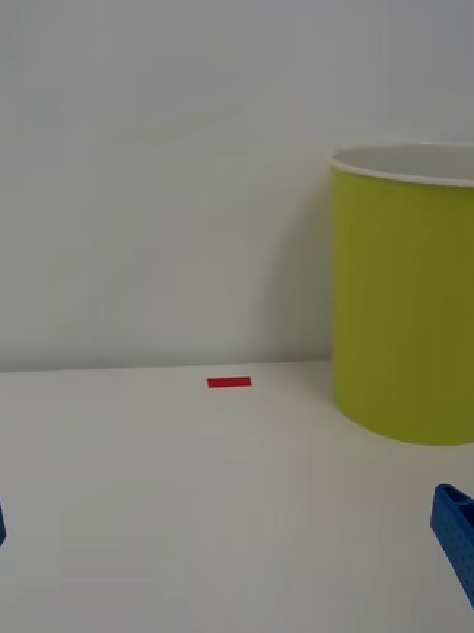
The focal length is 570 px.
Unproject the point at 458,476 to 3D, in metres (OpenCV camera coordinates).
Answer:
(0.179, 0.129, 0.461)

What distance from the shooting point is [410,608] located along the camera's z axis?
1.126 feet

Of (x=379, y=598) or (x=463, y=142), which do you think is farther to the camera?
(x=463, y=142)

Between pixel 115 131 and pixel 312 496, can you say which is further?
pixel 115 131

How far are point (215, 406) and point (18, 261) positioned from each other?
0.250 meters

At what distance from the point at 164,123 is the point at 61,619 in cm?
41.9

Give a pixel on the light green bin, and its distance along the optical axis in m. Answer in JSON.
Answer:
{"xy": [438, 289], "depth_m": 0.427}

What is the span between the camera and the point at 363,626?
13.07 inches

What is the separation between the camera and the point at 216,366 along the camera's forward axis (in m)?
0.640

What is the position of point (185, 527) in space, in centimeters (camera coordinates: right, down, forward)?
(-3.7, 15.3, 40.8)

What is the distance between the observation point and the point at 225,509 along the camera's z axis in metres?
0.426

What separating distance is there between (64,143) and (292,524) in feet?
1.294

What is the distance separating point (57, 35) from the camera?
1.651 ft

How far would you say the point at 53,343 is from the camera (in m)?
0.625

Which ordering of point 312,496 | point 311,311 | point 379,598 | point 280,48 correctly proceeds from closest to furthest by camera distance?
point 379,598, point 312,496, point 280,48, point 311,311

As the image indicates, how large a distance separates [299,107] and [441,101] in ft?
0.440

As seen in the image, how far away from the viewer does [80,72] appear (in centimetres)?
51.7

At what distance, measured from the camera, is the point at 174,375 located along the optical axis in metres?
0.622
